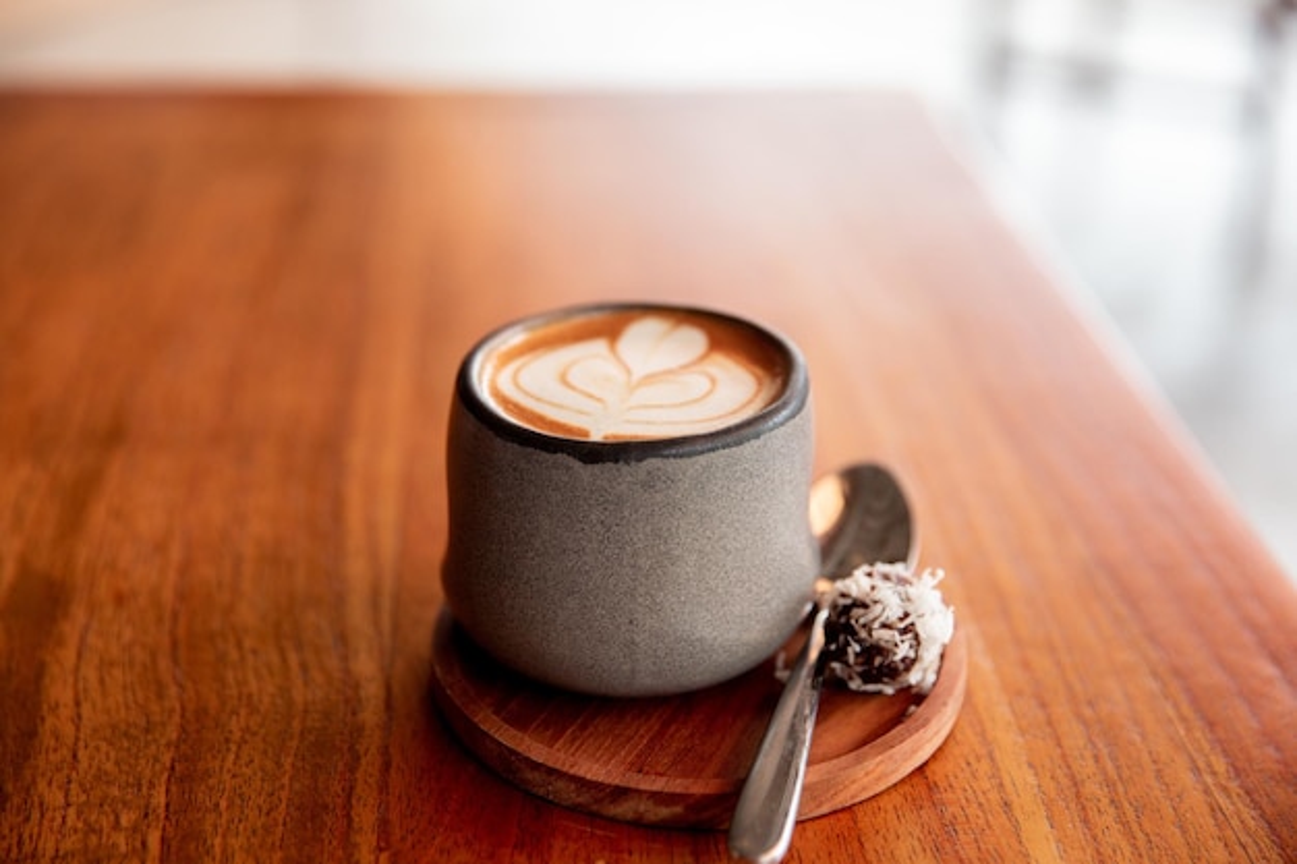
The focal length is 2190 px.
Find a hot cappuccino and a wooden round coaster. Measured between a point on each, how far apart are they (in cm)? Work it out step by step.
Hot cappuccino: pixel (632, 373), depth ≈ 52.6 cm
Wooden round coaster: pixel (682, 738), depth ≈ 49.7 cm
Gap in the image plane ≈ 8.4 cm
Depth gap = 52.6 - 49.7 = 2.9 cm
Straight-line distance = √(gap in the image plane² + depth gap²) = √(8.4² + 2.9²) = 8.9 cm
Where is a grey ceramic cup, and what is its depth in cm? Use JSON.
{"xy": [628, 541], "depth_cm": 48.2}
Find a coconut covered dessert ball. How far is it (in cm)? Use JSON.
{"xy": [887, 628], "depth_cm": 51.1}
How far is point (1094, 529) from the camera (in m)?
0.61
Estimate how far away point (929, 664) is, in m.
0.52
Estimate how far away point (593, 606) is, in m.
0.49
